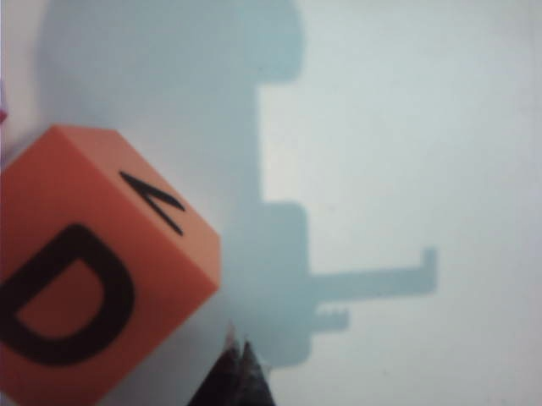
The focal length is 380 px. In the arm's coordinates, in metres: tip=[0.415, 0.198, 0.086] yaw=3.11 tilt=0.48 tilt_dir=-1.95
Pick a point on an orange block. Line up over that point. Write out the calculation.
Orange block: pixel (94, 296)
Spot straight below the gripper: (231, 284)
Gap right in the picture ≈ -0.033 m
Gap up in the picture ≈ 0.016 m (measured parallel to the ground, though from here the point appears below the landing spot)
Picture right, in the arm's axes = (cos(yaw), sin(yaw)) = (cos(3.11), sin(3.11)) = (-1.000, 0.032)
Picture up, in the arm's axes = (-sin(yaw), cos(yaw)) = (-0.032, -1.000)
Move = gap right · picture right + gap up · picture up = -0.033 · (-1.000, 0.032) + 0.016 · (-0.032, -1.000) = (0.032, -0.017) m
Goal = tip + move = (0.415, 0.198) + (0.032, -0.017) = (0.447, 0.181) m
Distance to move = √(0.032² + (-0.017)²) = 0.036 m
Lined up to begin with (within 0.02 m)? 0.036 ≥ 0.02, so no
